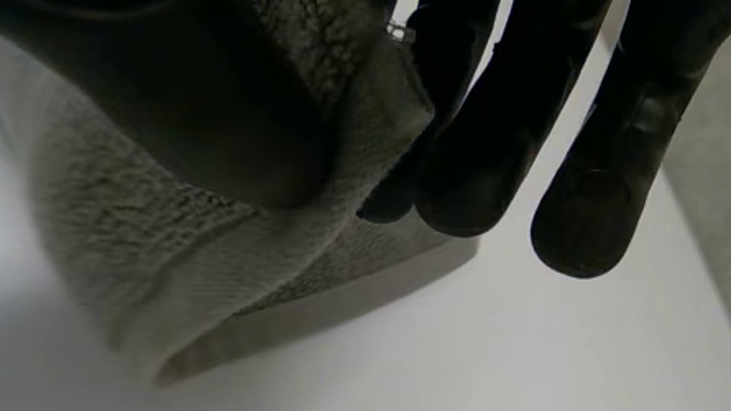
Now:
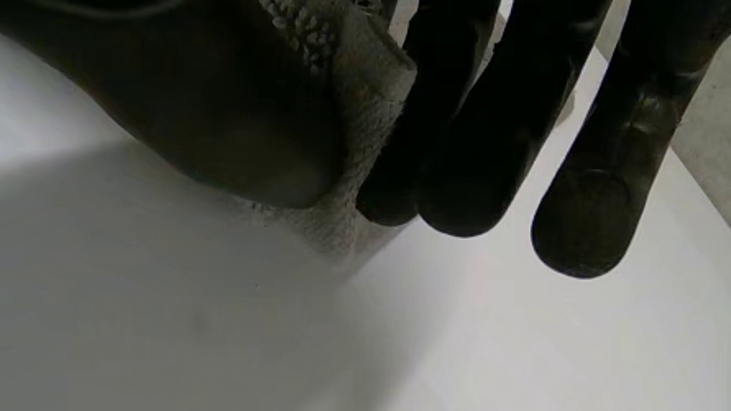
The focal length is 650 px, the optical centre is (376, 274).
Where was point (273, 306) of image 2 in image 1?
[205, 405]
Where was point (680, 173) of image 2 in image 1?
[700, 284]
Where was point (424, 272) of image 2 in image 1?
[344, 383]
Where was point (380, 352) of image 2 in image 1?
out of view
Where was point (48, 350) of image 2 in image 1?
out of view
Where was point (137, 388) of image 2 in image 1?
out of view
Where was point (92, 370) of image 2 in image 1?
out of view
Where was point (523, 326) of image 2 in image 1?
out of view
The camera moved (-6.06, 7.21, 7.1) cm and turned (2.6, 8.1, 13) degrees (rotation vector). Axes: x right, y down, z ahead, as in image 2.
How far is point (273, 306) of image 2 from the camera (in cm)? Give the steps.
Same point in image 1: (205, 405)
Lens distortion: small
With the camera's turn undone = (205, 405) rotated by (-2.6, -8.1, -13) degrees = (140, 491)
Shift in y = 491 - 306 = 185 px
Pixels from centre = 491 - 274 = 217 px
Depth = (focal length * move down - pixels from centre * move ahead) / shift = (650 * 7.21 - 217 * 7.1) / 185 = (4686.5 - 1540.7) / 185 = 3145.8 / 185 = 17.0 cm
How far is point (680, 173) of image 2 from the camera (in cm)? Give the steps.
Same point in image 1: (700, 284)
Lens distortion: small
With the camera's turn undone = (700, 284) rotated by (-2.6, -8.1, -13) degrees = (590, 253)
Shift in x = 590 - 680 = -90 px
Pixels from centre = 590 - 376 = 214 px
Depth = (focal length * move right - pixels from centre * move ahead) / shift = (650 * (-6.06) - 214 * 7.1) / (-90) = (-3939 - 1519.4) / (-90) = -5458.4 / (-90) = 60.6 cm
